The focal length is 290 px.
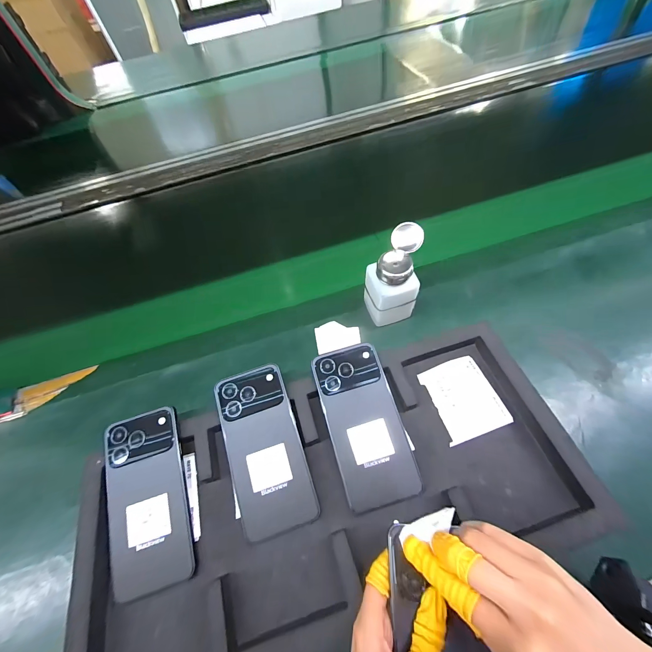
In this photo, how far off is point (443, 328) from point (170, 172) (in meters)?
0.671

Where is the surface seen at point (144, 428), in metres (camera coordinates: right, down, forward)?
(-0.193, 0.109, 0.313)

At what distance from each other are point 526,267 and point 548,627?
0.396 metres

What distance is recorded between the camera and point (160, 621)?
26.2cm

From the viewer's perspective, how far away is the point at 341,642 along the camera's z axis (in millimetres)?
232

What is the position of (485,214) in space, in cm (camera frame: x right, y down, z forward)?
(37.2, -26.0, 68.6)

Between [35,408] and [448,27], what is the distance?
266.4cm

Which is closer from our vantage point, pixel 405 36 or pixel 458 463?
pixel 458 463

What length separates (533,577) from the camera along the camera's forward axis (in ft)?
0.568

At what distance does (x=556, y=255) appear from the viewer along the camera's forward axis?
1.420ft

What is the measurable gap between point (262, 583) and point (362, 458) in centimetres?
14.2

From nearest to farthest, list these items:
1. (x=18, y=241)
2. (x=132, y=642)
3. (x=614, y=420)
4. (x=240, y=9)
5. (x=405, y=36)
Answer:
(x=132, y=642)
(x=614, y=420)
(x=18, y=241)
(x=405, y=36)
(x=240, y=9)

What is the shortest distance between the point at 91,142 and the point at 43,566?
1197mm

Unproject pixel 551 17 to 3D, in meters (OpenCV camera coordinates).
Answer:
(1.079, -1.479, 1.413)

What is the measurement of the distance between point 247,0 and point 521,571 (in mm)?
2662

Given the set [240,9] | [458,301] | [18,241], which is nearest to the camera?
[458,301]

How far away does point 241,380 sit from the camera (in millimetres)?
330

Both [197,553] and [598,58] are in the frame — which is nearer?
[197,553]

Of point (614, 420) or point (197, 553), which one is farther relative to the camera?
point (614, 420)

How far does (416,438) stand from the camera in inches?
12.65

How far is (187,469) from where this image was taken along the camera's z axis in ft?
1.051

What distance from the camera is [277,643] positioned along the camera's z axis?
234mm

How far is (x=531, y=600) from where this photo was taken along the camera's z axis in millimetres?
165
